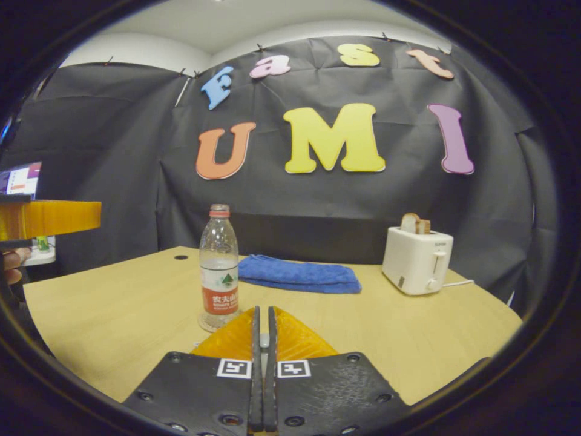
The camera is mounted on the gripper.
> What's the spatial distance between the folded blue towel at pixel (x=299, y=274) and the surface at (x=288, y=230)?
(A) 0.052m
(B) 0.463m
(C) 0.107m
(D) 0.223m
(D) 0.223m
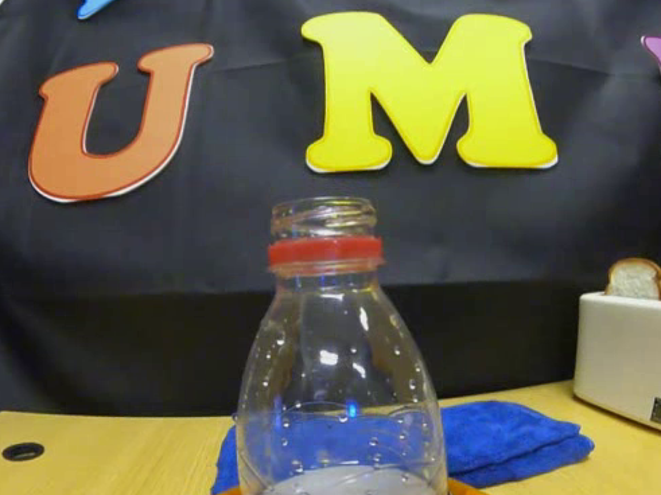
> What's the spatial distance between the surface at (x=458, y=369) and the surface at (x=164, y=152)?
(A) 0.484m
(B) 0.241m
(A) 0.484m
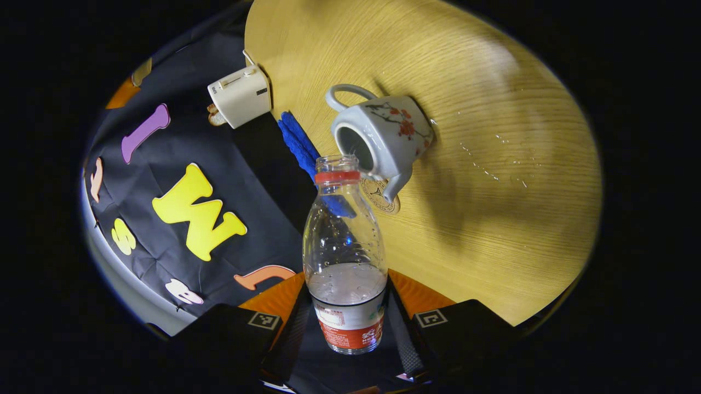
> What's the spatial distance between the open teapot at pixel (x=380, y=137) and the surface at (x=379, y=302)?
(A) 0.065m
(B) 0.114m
(B) 0.114m
